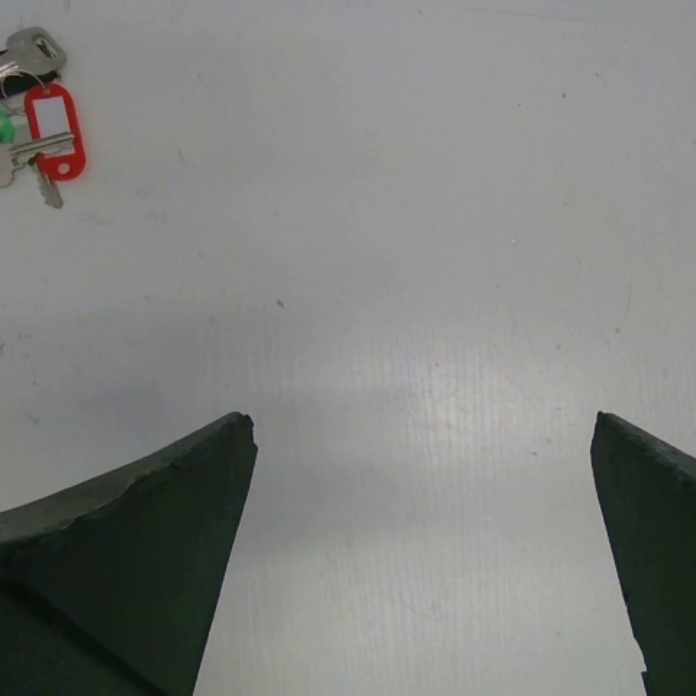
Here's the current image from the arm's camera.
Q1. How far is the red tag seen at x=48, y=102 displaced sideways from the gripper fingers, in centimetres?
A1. Left 18.8 centimetres

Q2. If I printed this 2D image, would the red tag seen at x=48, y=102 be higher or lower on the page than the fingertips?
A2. Higher

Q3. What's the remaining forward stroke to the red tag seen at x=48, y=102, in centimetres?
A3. 18.9 centimetres

